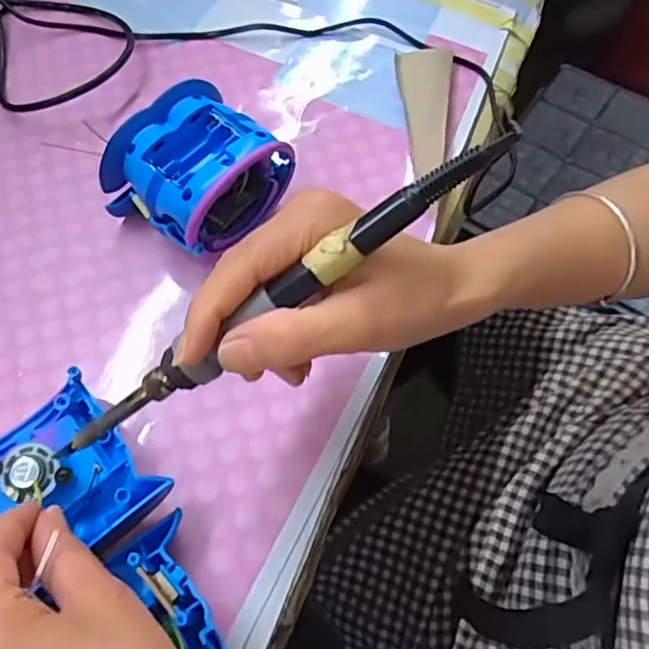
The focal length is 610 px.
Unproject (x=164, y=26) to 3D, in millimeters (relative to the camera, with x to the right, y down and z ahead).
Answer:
(-125, -233, 444)

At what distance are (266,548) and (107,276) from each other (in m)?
0.182

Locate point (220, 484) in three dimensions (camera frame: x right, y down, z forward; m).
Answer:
(-0.054, 0.079, 0.316)

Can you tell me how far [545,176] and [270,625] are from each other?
86.5 cm

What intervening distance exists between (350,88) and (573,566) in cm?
34.1

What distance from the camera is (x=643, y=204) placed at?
12.97 inches

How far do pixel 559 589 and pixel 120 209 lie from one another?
349 millimetres

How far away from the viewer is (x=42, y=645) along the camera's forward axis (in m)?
0.184

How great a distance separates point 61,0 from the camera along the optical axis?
1.501 ft

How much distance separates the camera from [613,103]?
1.022 metres

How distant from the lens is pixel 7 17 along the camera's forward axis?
43.9cm

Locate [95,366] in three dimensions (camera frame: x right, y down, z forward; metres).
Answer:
(-0.130, 0.021, 0.338)

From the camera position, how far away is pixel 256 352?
0.228m

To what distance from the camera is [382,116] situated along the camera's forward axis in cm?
41.4

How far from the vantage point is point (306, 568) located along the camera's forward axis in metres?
0.312

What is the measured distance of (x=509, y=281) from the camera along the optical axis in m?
0.274
